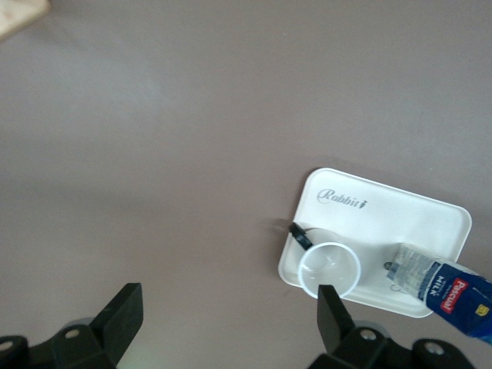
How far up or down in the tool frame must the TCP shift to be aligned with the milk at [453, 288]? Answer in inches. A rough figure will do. down 4
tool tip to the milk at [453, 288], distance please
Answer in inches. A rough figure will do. 15
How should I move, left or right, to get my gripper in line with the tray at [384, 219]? right
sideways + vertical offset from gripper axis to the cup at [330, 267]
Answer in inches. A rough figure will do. right 6; down 5
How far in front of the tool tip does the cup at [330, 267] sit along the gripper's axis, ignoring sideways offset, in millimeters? 371
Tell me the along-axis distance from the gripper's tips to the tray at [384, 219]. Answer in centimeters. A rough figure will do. 37
